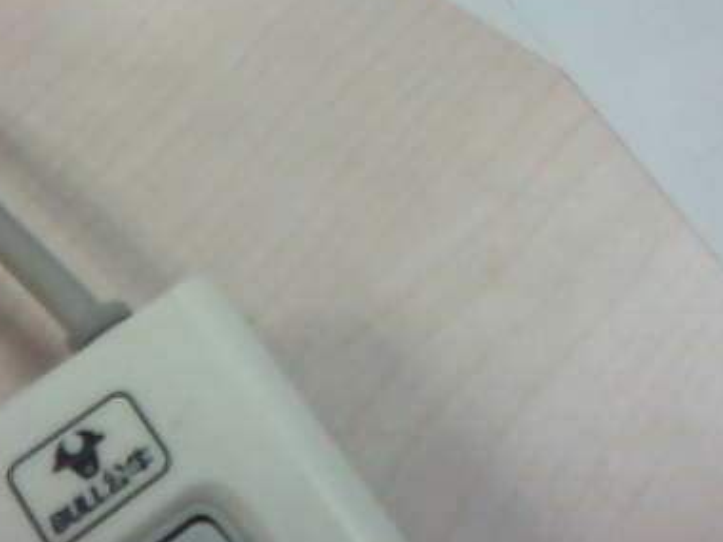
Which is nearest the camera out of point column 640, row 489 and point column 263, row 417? Point column 263, row 417.
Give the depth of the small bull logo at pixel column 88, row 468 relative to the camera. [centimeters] 10.9 cm.
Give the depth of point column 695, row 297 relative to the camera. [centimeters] 16.2 cm.
